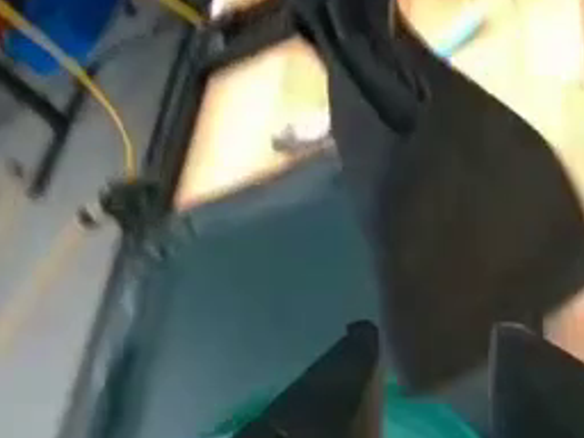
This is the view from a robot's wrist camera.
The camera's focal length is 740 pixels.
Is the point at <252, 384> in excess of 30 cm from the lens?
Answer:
Yes.
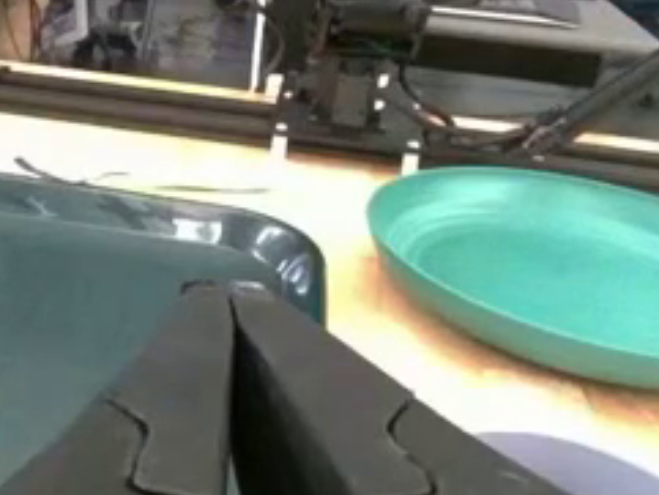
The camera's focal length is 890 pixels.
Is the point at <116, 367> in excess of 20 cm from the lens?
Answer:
Yes.
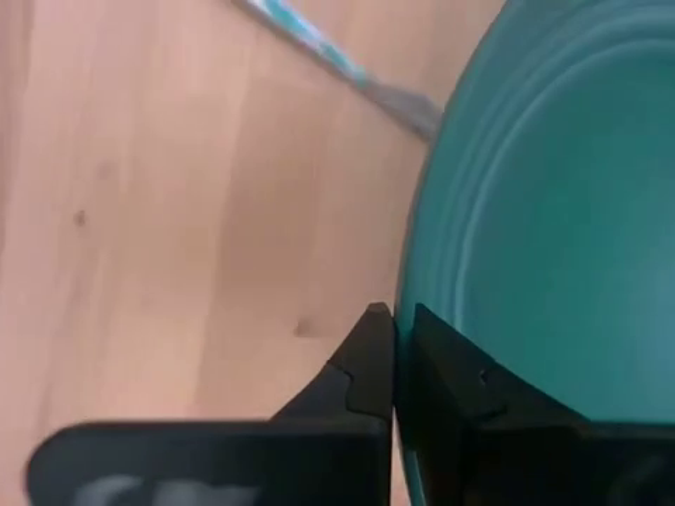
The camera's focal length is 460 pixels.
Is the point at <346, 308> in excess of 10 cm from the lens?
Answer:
Yes.
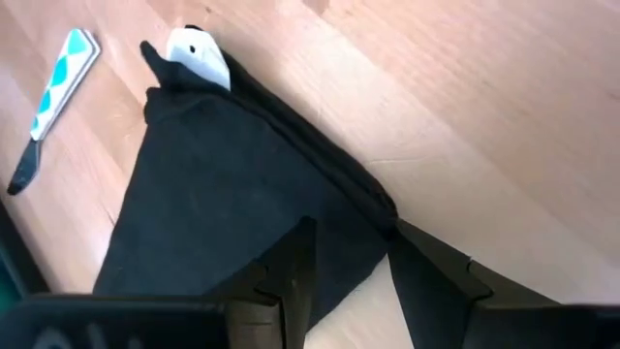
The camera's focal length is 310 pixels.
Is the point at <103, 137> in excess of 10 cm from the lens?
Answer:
Yes.
